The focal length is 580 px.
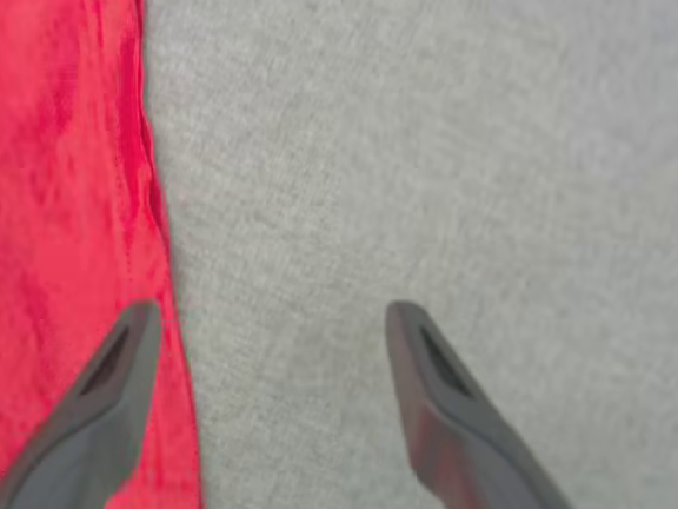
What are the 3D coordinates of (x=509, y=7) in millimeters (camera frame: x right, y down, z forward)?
(56, -83, 206)

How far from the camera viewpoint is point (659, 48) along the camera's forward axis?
0.22 metres

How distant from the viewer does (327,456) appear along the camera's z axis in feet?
0.62

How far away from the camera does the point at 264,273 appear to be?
0.607 feet

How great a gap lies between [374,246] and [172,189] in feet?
0.22

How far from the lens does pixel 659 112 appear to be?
0.700ft

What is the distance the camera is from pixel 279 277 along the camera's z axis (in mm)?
186

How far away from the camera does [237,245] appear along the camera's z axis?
7.23 inches

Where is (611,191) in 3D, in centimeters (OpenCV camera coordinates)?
(9.0, -2.1, 20.8)

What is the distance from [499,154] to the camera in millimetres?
201

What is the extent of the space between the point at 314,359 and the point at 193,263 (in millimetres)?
50

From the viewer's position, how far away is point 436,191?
0.643ft

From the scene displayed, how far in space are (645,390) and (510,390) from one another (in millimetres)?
48

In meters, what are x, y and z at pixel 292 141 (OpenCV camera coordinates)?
(-0.016, -0.036, 0.188)

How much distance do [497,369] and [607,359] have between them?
39 mm

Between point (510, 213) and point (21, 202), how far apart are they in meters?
0.16

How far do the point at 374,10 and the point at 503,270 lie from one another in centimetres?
9.5

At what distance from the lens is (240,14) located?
187 millimetres
